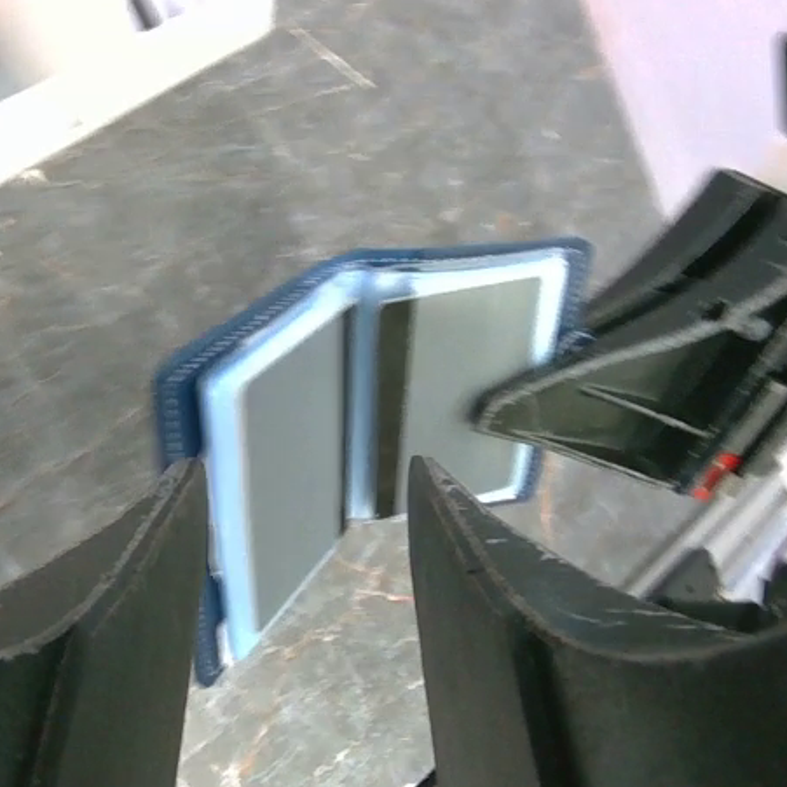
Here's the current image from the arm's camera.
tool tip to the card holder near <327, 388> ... 6.3 cm
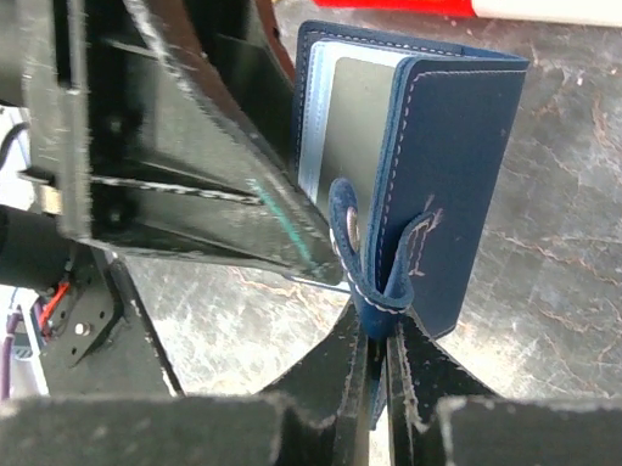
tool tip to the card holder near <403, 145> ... 4.9 cm
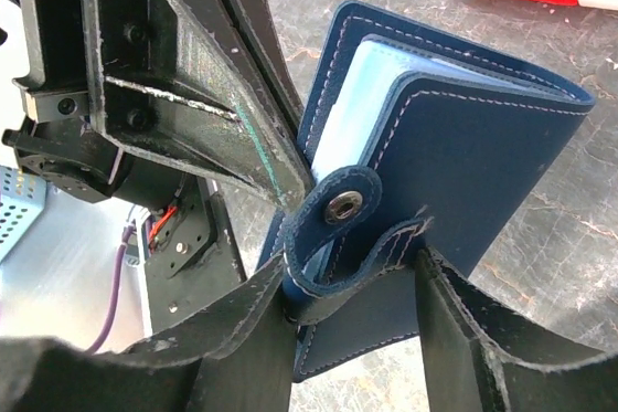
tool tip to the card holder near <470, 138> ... 5.2 cm
